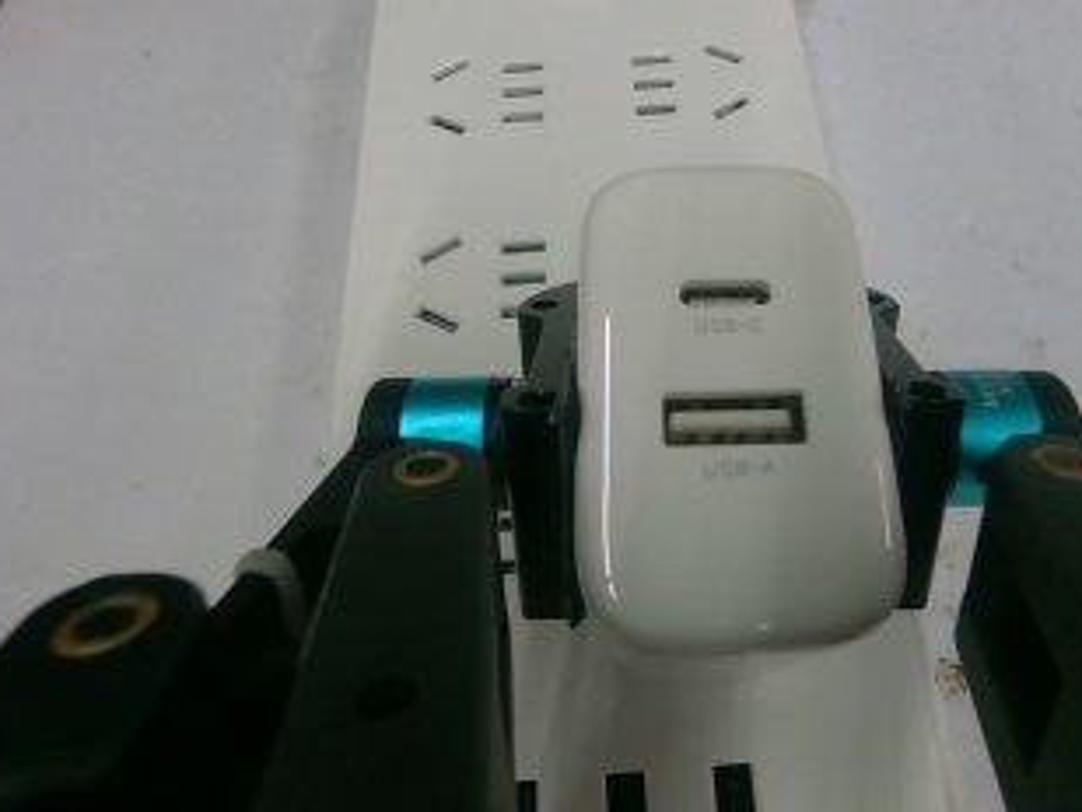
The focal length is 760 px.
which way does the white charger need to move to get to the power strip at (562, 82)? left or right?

left

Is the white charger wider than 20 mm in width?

yes

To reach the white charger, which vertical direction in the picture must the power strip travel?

down

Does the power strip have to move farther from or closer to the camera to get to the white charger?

closer

